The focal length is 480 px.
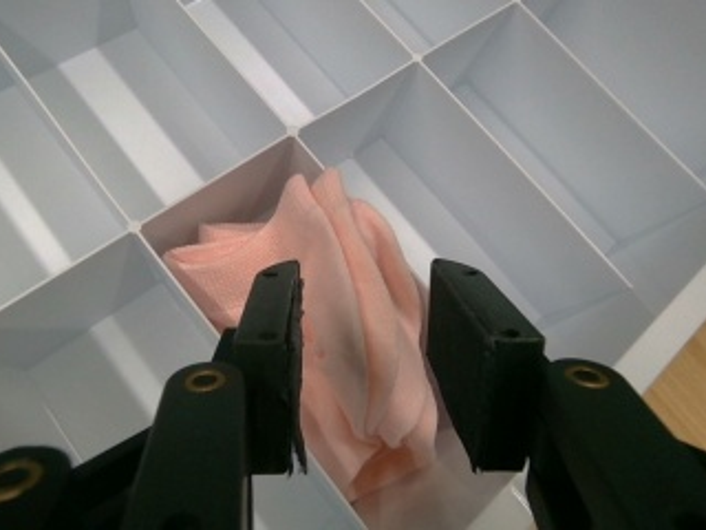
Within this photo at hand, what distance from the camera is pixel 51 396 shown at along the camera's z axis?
16.2 cm

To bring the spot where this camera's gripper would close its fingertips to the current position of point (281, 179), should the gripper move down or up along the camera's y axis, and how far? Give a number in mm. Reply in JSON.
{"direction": "up", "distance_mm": 38}

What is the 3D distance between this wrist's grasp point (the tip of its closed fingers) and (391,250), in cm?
3.1

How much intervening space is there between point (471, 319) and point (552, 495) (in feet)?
0.089

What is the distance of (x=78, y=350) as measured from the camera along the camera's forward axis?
0.168 meters

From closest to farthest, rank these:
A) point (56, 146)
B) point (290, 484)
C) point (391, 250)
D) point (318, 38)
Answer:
1. point (391, 250)
2. point (290, 484)
3. point (56, 146)
4. point (318, 38)

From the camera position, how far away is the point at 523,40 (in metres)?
0.208

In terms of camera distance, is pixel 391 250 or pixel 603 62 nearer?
pixel 391 250

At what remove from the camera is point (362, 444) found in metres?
0.137

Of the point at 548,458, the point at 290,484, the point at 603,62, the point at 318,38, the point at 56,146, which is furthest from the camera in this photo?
the point at 603,62

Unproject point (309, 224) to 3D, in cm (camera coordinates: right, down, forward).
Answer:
(-1.2, -1.2, 13.6)

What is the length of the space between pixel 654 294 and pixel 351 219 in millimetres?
94

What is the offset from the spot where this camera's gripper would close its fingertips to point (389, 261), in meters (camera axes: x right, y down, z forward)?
(0.008, -0.007, 0.028)

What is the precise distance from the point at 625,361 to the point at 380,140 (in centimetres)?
14.0

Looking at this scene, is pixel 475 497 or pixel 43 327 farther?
pixel 43 327

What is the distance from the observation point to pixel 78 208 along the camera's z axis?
18.5 cm

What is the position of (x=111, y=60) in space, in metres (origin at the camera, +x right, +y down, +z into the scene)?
(-0.109, -0.092, 0.210)

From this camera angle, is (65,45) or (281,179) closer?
(281,179)

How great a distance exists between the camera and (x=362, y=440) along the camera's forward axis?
13.6cm

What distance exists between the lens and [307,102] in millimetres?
223

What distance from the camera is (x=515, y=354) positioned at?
72 millimetres

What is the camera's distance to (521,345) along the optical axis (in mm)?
72

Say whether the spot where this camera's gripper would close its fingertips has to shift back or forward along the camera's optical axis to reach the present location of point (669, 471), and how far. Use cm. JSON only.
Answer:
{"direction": "back", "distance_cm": 5.9}

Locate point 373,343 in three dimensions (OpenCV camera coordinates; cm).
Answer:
(0.5, 1.8, 10.9)

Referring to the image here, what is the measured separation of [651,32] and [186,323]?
0.782ft

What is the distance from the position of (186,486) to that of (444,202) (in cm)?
18.5

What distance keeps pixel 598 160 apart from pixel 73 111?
22.8cm
